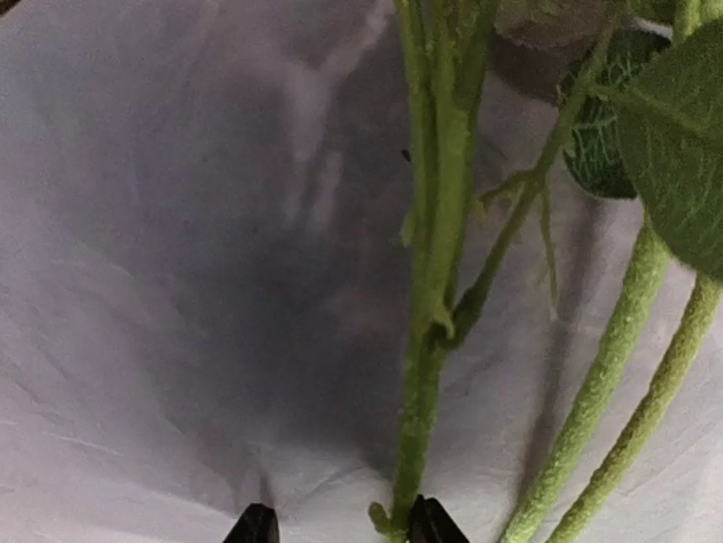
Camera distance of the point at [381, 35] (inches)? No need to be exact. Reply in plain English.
From the viewpoint of this photo, the point at [381, 35] is 3 inches away.

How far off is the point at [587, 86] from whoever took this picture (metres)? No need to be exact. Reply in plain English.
From the lens, the point at [587, 86] is about 0.06 metres away.

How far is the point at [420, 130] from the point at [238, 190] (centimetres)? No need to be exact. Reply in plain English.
The actual distance between the point at [420, 130] and the point at [238, 190] is close to 3 centimetres.

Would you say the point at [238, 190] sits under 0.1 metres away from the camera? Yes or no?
yes

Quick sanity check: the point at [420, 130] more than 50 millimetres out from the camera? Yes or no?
yes

